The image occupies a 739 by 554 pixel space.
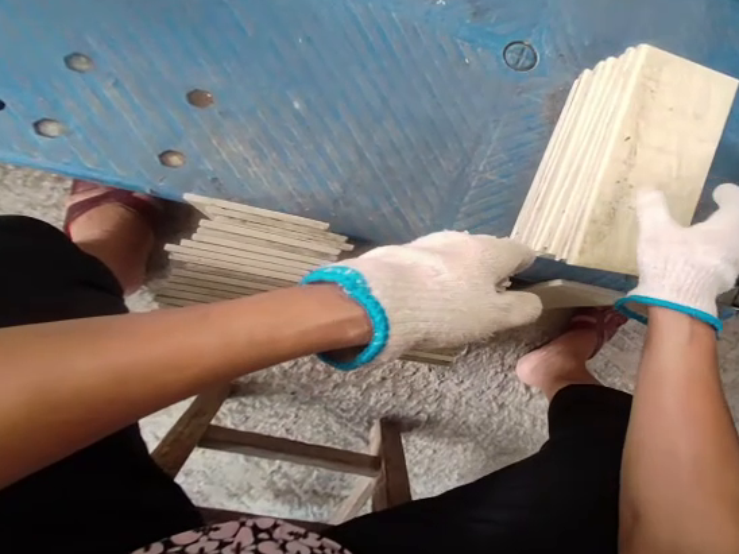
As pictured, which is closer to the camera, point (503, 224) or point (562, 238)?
point (562, 238)

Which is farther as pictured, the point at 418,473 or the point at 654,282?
the point at 418,473

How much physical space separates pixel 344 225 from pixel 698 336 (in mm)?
319

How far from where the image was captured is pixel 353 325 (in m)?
0.20

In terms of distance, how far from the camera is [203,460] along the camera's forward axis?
74.1cm

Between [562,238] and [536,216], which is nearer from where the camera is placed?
[562,238]

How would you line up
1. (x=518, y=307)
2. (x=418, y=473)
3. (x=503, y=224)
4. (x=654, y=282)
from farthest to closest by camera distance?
(x=418, y=473), (x=503, y=224), (x=654, y=282), (x=518, y=307)

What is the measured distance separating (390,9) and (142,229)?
402 millimetres

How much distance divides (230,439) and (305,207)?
0.36m

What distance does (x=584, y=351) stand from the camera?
64.1cm

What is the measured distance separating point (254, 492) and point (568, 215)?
684mm

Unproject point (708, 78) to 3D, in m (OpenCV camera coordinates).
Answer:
(0.284, -0.221, 0.308)

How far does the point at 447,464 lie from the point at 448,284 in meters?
0.69

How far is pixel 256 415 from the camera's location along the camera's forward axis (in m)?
0.72

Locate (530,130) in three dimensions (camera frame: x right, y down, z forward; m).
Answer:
(0.162, -0.198, 0.426)

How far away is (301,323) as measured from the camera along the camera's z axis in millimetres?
192

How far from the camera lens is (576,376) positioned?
2.002 ft

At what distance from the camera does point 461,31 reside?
391 mm

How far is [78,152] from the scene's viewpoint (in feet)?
1.36

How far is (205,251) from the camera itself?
0.41 m

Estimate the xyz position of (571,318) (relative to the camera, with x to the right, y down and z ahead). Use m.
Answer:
(0.311, 0.089, 0.670)

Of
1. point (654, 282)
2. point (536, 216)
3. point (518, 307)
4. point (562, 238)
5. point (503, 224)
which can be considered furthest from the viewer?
point (503, 224)

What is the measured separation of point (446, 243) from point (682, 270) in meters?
0.17
